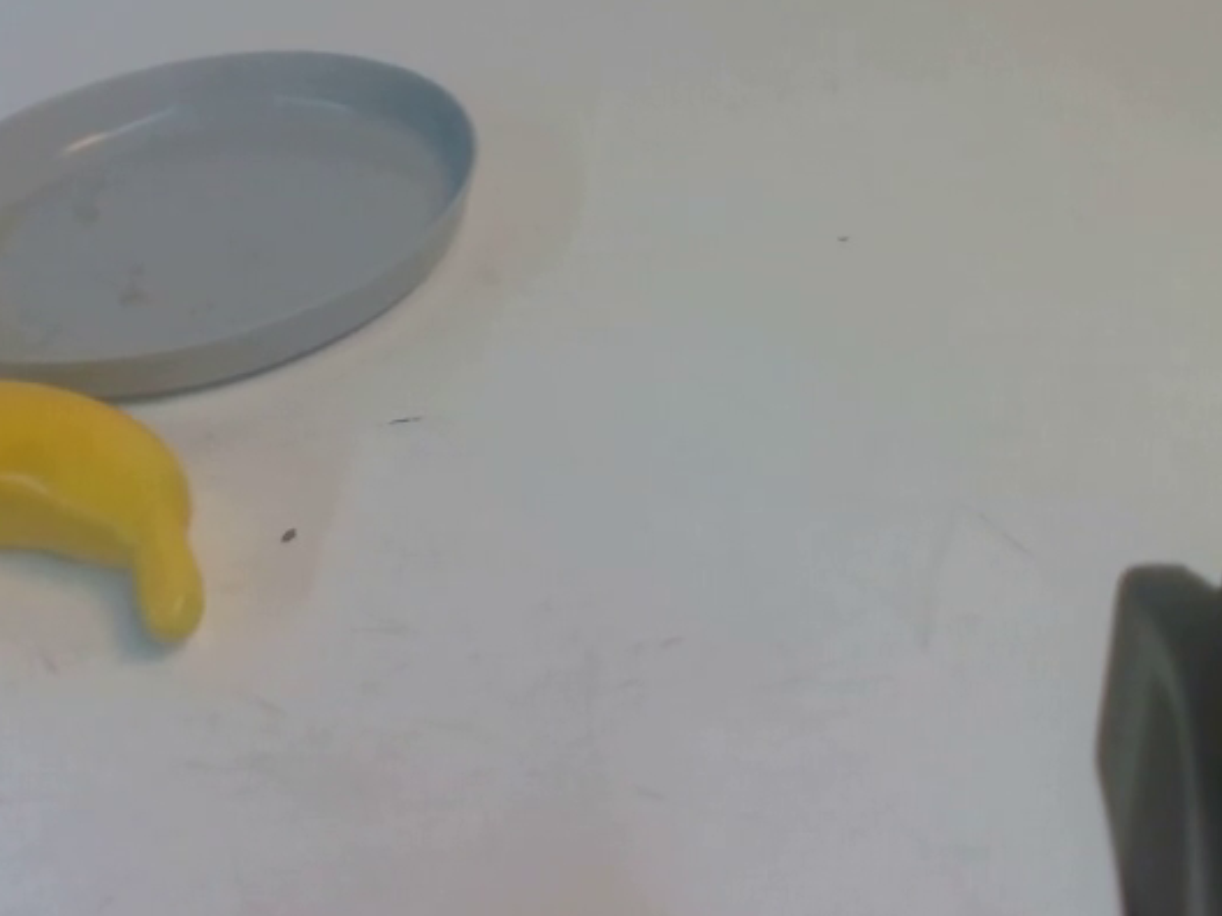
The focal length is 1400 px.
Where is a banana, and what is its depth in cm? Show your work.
Position in the image: (52, 469)
Endpoints: (52, 551), (112, 408)
Size in the image = sqrt((112 - 52)^2 + (551 - 408)^2) = 155 px
Real size: about 3.7 cm
Depth = focal length * real size / size in the image = 1400 * 3.7 / 155 = 33.4 cm
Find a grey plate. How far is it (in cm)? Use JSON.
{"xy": [175, 226], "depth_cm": 47.1}
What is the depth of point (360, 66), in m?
0.528
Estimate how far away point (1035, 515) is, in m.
0.340
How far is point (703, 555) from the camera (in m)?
0.337
